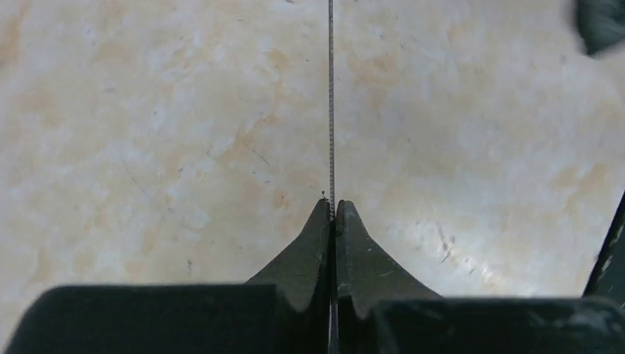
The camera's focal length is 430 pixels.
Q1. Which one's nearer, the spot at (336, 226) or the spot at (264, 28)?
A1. The spot at (336, 226).

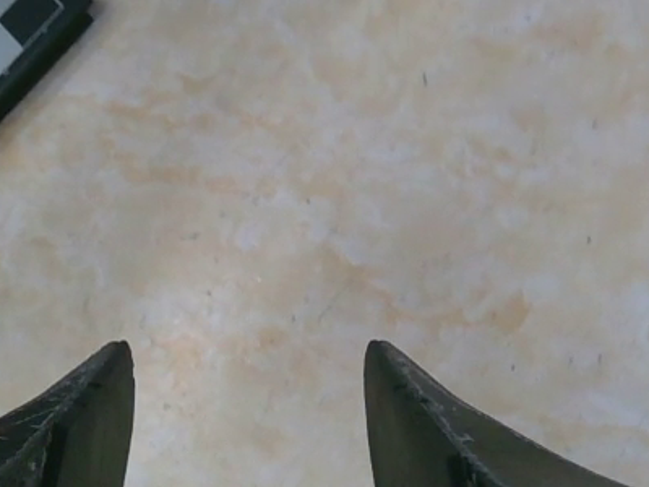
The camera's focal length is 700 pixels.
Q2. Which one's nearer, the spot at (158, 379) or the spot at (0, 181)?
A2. The spot at (158, 379).

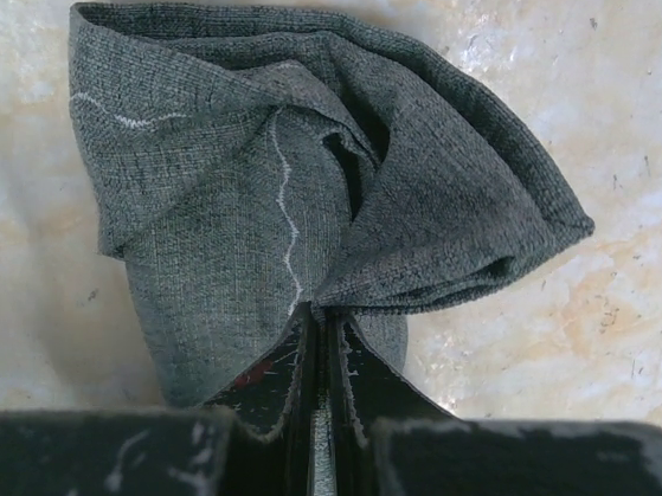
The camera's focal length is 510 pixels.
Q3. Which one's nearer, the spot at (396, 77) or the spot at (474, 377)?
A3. The spot at (396, 77).

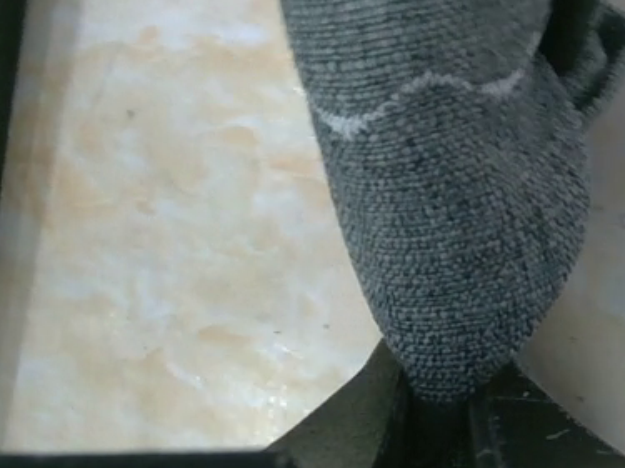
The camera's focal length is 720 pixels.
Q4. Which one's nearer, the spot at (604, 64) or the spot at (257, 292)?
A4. The spot at (604, 64).

